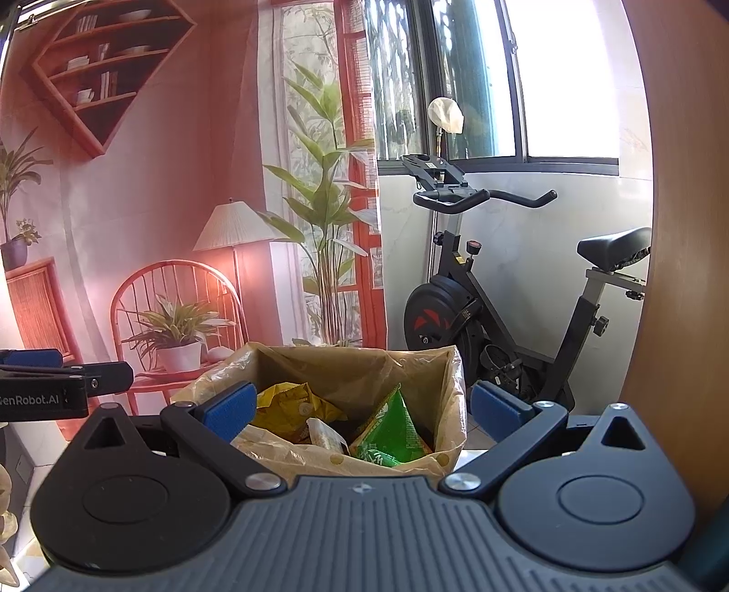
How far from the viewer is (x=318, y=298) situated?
109.5 cm

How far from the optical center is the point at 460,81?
1470 millimetres

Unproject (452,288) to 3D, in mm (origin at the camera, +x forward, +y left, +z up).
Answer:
(1229, -334, 46)

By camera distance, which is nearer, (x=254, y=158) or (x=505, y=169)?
(x=254, y=158)

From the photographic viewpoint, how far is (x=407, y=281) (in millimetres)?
1579

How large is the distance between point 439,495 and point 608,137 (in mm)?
1308

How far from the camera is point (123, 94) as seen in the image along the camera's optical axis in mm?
618

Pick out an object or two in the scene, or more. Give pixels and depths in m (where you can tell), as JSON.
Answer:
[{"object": "exercise bike", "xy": [440, 313], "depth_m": 1.283}, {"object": "green snack bag", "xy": [387, 433], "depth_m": 0.354}, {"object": "wooden panel", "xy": [675, 273]}, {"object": "small white packet", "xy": [324, 435], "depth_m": 0.368}]

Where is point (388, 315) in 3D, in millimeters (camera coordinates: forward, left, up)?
(1559, -124, -68)

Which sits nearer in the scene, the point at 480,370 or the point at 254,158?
the point at 254,158

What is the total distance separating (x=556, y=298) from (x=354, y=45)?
1162 millimetres

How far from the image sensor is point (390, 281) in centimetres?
154.6

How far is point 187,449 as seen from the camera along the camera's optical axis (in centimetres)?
6.6

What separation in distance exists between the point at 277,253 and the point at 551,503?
39.03 inches

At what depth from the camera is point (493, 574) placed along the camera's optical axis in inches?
1.32

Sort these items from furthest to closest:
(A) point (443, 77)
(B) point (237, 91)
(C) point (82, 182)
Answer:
(A) point (443, 77) > (B) point (237, 91) > (C) point (82, 182)

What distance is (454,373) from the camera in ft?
1.232

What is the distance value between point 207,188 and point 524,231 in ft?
3.717
